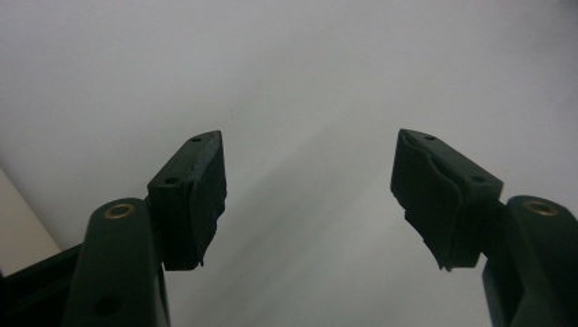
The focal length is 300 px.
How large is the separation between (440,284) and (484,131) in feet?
0.335

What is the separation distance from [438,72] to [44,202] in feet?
0.811

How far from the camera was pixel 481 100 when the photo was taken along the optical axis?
0.649 ft

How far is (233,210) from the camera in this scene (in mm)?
162

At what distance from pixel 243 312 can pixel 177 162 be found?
0.101 m

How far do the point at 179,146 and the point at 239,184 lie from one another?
41mm

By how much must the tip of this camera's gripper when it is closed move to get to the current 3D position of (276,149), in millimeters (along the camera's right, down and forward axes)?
(-12, -4, 66)

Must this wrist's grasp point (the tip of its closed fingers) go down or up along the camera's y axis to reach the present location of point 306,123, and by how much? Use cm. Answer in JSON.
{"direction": "up", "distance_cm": 2.0}

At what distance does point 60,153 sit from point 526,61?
1.006 ft

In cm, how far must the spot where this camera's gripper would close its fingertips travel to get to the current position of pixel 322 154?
7.0

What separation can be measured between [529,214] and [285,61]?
15.5 cm

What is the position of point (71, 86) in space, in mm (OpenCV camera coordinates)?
(-126, -45, 170)

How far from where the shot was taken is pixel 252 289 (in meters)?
0.153

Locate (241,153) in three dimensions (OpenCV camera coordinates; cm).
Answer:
(-2.7, -0.6, 17.1)

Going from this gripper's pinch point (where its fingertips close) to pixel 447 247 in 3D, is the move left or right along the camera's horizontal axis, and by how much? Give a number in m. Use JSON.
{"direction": "right", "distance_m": 0.038}

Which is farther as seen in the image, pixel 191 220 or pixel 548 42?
pixel 548 42

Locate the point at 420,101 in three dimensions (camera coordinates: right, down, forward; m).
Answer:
(0.086, -0.041, 0.192)

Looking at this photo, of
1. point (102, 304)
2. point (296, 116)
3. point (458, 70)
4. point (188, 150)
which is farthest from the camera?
point (458, 70)

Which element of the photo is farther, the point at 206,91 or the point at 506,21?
the point at 506,21

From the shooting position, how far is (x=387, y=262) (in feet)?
0.539

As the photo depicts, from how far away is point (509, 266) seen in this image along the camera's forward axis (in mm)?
65

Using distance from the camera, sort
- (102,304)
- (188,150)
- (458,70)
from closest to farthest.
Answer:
(102,304) < (188,150) < (458,70)

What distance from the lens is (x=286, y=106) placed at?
18.1 cm

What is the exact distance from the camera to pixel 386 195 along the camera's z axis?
0.174 meters

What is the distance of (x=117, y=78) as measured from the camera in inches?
6.86

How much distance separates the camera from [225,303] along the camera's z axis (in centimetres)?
15.0

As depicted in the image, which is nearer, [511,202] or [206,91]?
[511,202]
